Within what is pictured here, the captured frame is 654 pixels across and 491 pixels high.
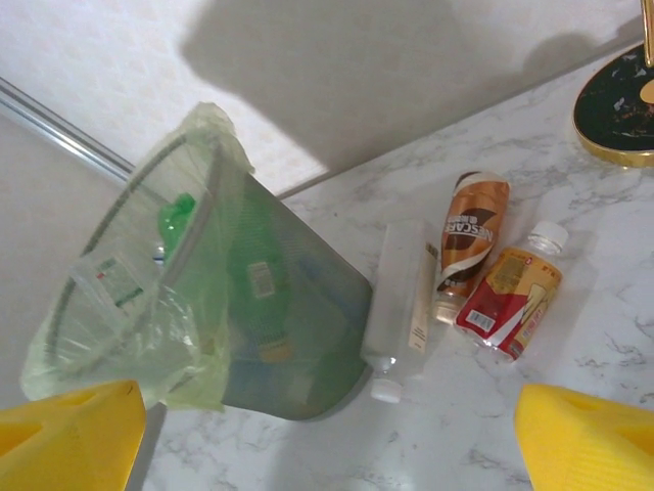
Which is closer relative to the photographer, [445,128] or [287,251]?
[287,251]

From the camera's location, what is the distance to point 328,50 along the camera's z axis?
0.55 m

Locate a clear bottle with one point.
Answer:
(401, 297)

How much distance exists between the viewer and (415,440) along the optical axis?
399mm

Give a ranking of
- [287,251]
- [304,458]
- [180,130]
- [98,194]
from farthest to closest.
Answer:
[98,194]
[304,458]
[180,130]
[287,251]

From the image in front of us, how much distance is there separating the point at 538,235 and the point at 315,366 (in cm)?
25.9

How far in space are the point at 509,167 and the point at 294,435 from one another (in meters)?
0.42

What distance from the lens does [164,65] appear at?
60.1 cm

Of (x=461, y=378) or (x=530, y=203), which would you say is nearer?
(x=461, y=378)

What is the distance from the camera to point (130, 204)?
48.9 centimetres

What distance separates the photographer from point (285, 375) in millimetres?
423

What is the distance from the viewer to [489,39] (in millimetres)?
503

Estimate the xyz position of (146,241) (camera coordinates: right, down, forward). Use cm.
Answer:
(-22.4, -0.9, 49.7)

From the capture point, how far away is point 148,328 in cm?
28.4

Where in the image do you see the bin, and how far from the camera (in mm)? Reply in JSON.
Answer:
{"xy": [297, 339], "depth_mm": 399}

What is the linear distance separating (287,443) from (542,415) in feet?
1.56

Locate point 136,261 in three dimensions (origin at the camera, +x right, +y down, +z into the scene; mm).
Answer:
(-192, 13, 404)

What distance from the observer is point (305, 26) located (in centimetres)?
51.9

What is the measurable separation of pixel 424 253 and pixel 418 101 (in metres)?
0.27
